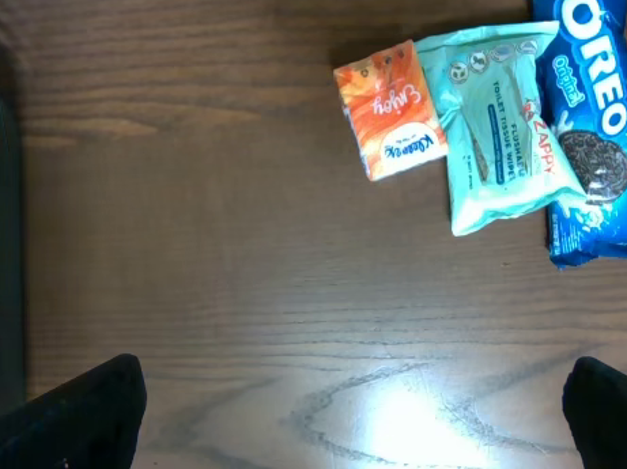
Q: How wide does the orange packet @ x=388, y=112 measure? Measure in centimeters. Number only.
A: 5.0
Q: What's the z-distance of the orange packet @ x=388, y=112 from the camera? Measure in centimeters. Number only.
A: 27.1
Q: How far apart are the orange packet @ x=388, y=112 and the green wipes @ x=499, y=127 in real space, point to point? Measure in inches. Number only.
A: 2.6
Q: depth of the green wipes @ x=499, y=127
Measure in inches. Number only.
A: 10.2
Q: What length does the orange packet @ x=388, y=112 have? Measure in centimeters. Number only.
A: 7.3
